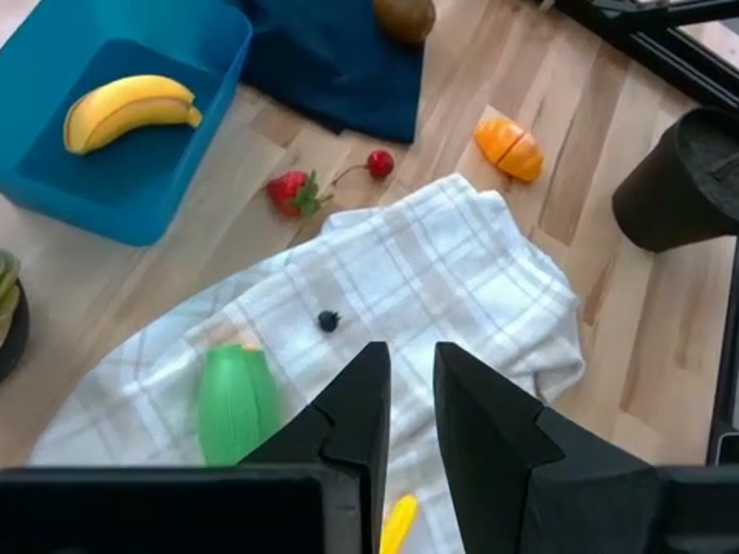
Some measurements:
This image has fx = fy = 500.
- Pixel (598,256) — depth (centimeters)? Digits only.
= 47.4
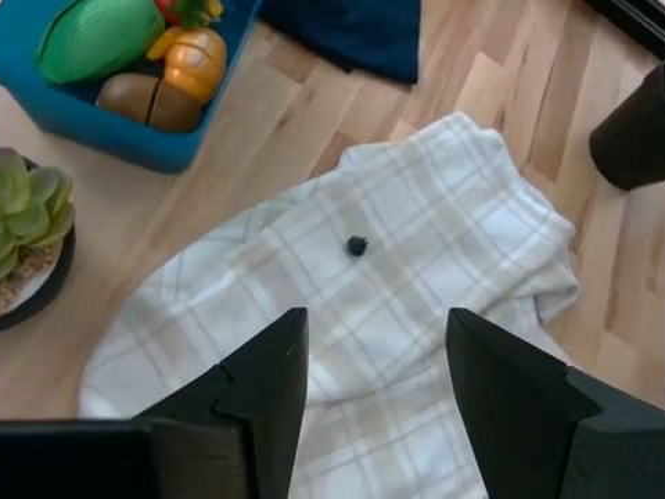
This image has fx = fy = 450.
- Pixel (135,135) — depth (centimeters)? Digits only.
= 26.8
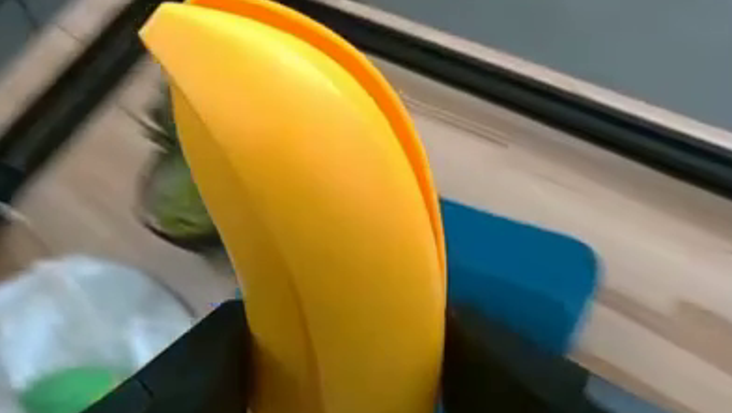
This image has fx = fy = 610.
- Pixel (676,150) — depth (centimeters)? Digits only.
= 40.2
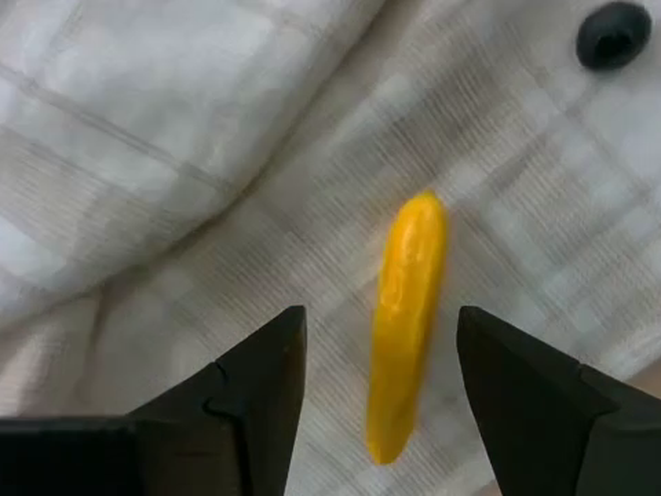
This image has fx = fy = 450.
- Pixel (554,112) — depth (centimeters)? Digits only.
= 11.1
